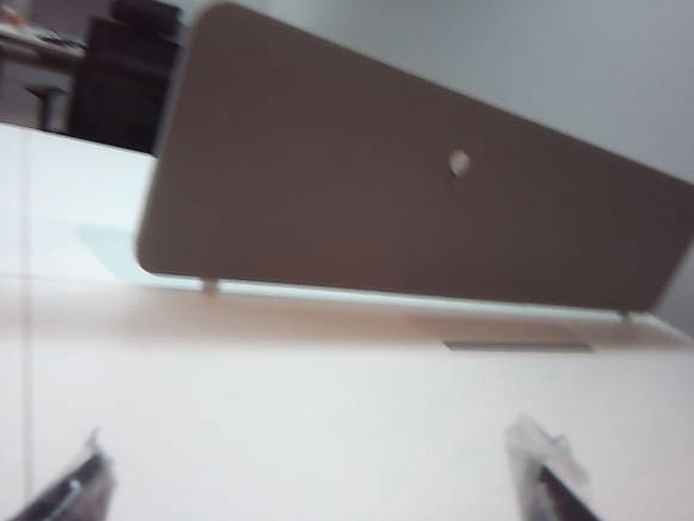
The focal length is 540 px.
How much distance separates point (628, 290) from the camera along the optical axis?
3.771 ft

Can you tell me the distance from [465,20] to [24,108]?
2666 mm

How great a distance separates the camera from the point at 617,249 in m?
1.060

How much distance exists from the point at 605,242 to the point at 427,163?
0.488m

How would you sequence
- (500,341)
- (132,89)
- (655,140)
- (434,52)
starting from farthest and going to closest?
(132,89) > (434,52) > (655,140) > (500,341)

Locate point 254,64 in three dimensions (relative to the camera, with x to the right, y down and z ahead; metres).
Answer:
(-0.100, -0.211, 0.585)

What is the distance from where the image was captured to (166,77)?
279.4 cm

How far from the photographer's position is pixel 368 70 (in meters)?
0.647

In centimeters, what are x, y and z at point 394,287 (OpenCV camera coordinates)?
(7.4, 4.3, 83.5)

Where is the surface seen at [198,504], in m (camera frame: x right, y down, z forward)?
(-0.104, 0.172, 0.384)

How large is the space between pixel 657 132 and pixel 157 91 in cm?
232.5

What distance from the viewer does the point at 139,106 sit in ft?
9.170

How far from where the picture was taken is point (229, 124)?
603mm

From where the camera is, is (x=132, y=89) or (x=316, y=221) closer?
(x=316, y=221)

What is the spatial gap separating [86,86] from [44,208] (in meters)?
2.201

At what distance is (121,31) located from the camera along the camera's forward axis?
2654mm

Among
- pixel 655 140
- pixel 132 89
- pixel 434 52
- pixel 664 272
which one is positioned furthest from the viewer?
pixel 132 89

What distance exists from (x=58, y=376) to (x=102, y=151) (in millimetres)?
859

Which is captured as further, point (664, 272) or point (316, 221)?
point (664, 272)

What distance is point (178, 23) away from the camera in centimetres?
274.5

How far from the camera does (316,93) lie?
63.0 centimetres

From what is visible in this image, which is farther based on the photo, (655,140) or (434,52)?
(434,52)

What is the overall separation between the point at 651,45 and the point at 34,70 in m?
3.272
